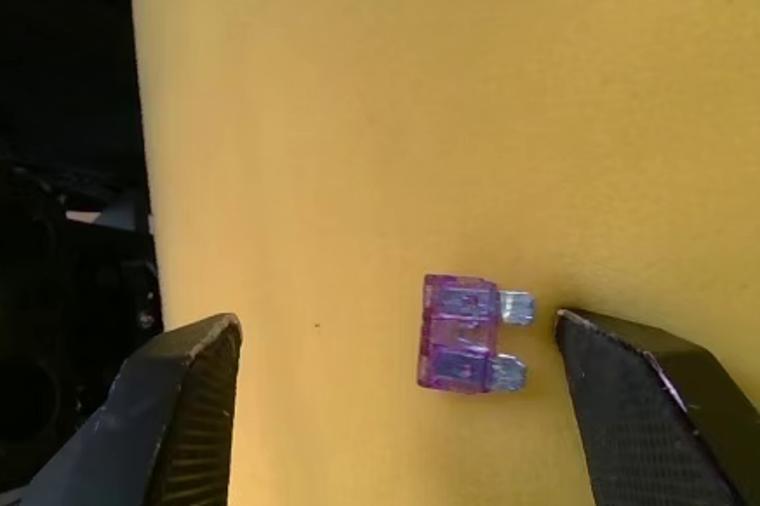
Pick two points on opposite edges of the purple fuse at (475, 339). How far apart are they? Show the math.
Physical span: about 1.7 cm
Edge pixels: (472, 391), (480, 278)
Span in pixels = sqrt((480 - 472)^2 + (391 - 278)^2) = 113 px
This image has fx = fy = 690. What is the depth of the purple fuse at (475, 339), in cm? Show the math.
Depth = focal length * physical span / span in pixels = 690 * 1.7 / 113 = 10.4 cm
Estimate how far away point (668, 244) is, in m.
0.084
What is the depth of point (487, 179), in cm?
10.8
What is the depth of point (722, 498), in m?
0.062
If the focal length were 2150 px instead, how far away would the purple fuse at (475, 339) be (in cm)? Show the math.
Depth = focal length * physical span / span in pixels = 2150 * 1.7 / 113 = 32.3 cm
